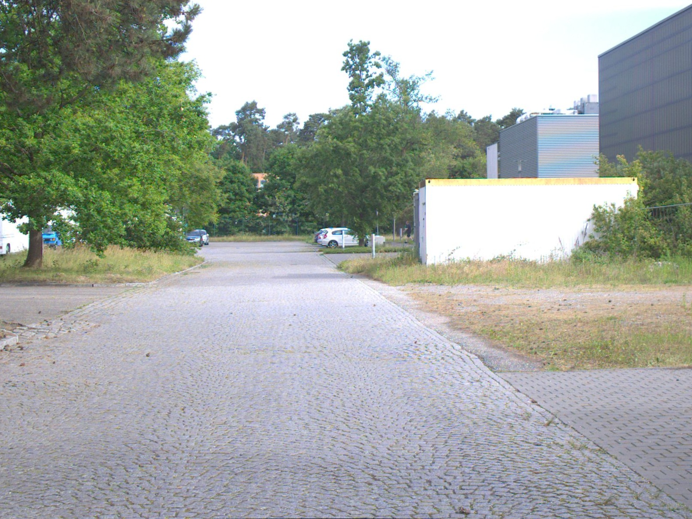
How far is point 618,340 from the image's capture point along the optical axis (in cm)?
1950

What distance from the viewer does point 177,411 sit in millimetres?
12217

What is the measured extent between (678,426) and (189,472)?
4158mm

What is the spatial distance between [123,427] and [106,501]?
10.1ft

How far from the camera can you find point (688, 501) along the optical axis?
844 centimetres

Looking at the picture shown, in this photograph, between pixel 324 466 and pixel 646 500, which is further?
pixel 324 466

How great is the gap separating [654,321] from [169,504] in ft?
49.9

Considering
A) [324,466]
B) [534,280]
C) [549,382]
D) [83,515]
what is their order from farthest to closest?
[534,280]
[549,382]
[324,466]
[83,515]

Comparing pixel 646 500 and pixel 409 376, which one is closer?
pixel 646 500

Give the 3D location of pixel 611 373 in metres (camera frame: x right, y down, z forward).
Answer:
(2.72, 1.16, 15.20)

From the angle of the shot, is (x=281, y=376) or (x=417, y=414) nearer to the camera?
(x=417, y=414)

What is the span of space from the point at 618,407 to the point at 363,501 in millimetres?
4842

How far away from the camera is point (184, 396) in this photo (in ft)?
43.7

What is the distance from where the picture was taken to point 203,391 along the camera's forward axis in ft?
44.8

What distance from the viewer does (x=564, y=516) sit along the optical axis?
26.0ft

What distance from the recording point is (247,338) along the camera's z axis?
20161 millimetres

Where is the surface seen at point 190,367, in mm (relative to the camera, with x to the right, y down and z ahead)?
(-1693, 1171, 16133)

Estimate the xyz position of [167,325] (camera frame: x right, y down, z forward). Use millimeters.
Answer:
(-2810, 1033, 23231)

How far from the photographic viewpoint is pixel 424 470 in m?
9.28

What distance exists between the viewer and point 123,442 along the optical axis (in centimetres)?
1045

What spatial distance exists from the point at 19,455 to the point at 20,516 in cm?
204

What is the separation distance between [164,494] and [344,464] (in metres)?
1.47

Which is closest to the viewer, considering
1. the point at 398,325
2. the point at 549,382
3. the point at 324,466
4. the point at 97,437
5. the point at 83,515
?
the point at 83,515
